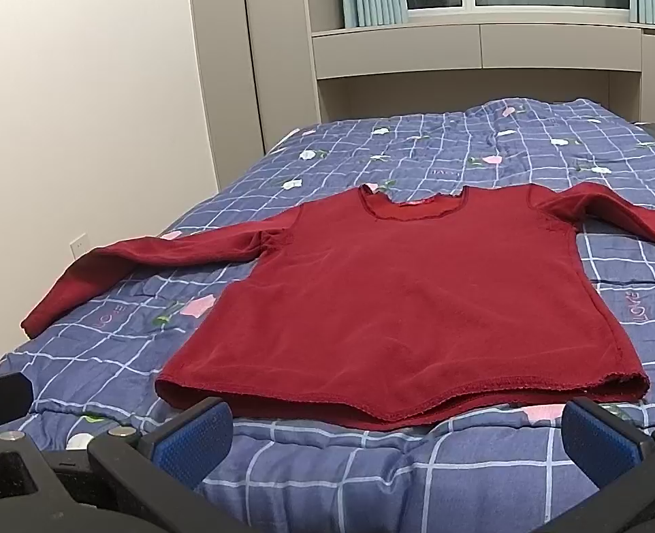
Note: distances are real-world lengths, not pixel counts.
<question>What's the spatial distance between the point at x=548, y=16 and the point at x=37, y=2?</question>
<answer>2.25 meters</answer>
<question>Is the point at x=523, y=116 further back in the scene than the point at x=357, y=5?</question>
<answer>no</answer>
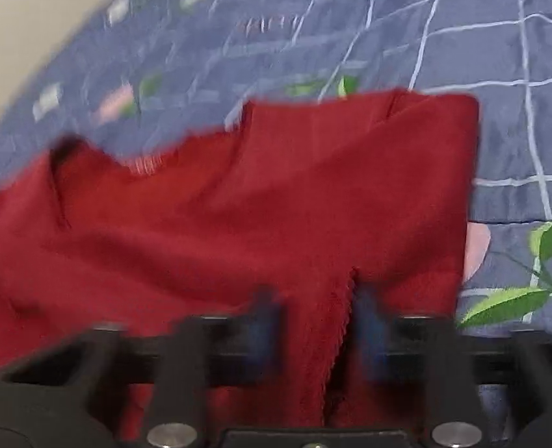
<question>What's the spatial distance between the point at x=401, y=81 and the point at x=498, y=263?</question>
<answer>0.15 meters</answer>
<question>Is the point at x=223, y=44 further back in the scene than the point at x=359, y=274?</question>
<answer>yes</answer>
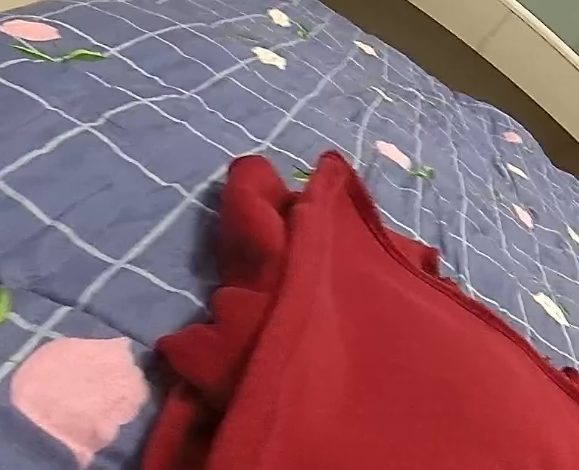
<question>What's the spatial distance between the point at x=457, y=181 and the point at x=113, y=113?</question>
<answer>0.44 meters</answer>
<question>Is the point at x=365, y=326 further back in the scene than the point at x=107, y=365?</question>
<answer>yes</answer>
